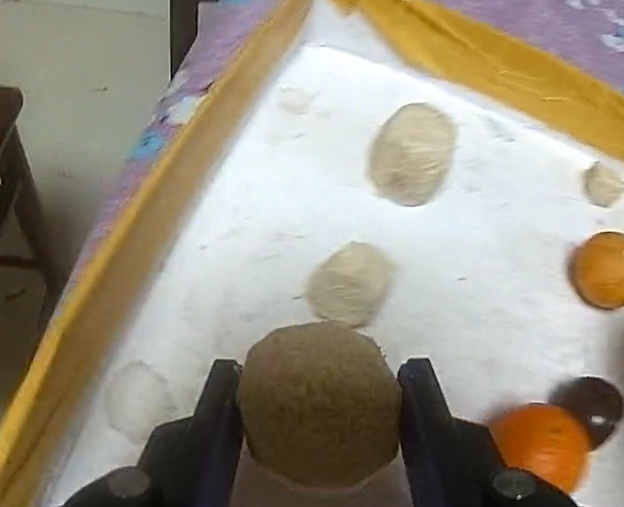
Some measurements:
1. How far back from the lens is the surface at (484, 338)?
About 19.8 cm
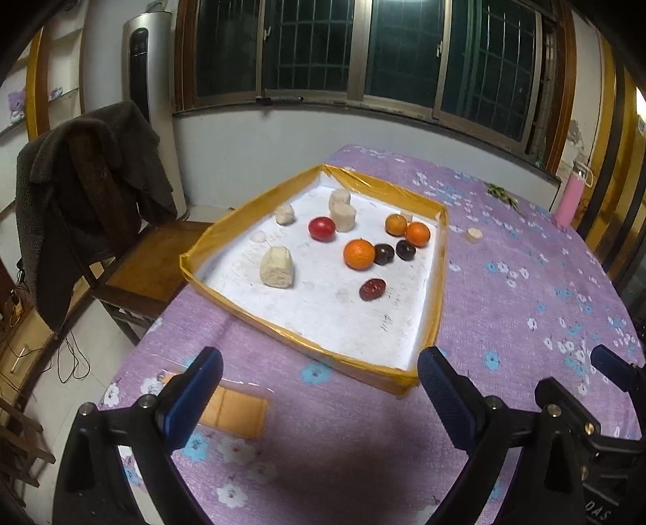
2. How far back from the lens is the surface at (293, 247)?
About 28.9 cm
